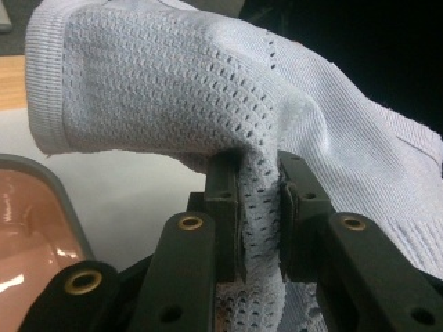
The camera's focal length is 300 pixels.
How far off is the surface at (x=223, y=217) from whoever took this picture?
7.7 cm
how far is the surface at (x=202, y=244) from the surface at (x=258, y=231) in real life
3.0 cm
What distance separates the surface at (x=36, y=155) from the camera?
27.8 cm
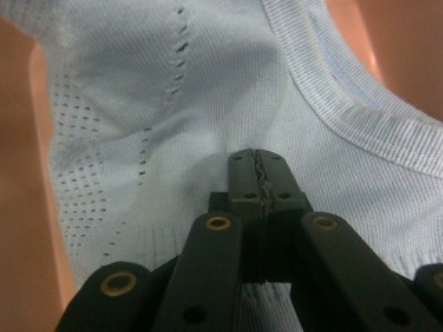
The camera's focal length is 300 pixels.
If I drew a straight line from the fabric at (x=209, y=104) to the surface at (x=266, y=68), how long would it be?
2.4 cm
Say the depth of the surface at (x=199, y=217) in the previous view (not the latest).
7.4 cm
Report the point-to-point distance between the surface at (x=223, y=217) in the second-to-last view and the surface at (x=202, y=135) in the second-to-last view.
3.0 cm
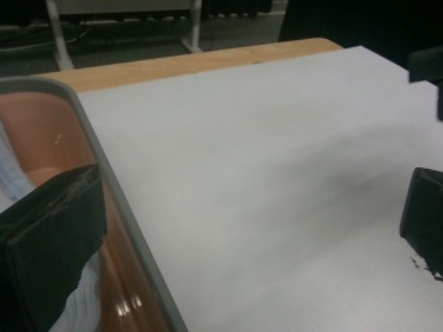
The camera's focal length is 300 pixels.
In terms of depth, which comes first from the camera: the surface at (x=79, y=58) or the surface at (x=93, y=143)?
the surface at (x=93, y=143)
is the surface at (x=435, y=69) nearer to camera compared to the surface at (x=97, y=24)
yes
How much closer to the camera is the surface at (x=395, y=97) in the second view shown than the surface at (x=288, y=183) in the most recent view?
18.3 cm
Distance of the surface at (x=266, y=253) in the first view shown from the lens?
9.1 cm
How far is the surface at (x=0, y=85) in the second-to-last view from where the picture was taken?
13.2 cm
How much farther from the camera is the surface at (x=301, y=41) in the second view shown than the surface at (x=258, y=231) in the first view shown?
2.5 cm
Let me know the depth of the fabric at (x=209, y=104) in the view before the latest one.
11.3 cm
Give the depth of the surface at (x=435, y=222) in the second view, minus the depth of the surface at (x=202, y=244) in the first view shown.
4.1 cm
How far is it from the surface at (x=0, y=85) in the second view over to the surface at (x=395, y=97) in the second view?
17.0 cm
